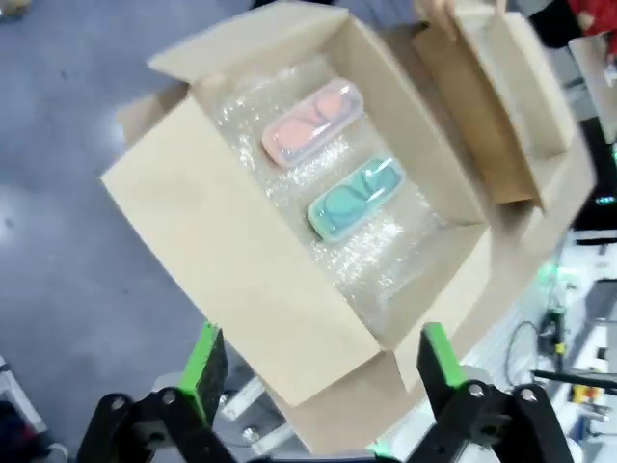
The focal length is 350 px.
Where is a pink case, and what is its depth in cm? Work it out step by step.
Location: (315, 120)
Opposite edges: (300, 103), (327, 141)
Size in the image = sqrt((327 - 300)^2 + (141 - 103)^2) = 47 px
True size: about 6.5 cm
Distance = focal length * true size / size in the image = 350 * 6.5 / 47 = 48.4 cm
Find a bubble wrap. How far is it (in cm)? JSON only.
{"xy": [371, 264], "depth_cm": 49.6}
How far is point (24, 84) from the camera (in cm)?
101.6
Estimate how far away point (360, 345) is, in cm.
36.9
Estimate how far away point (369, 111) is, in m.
0.502
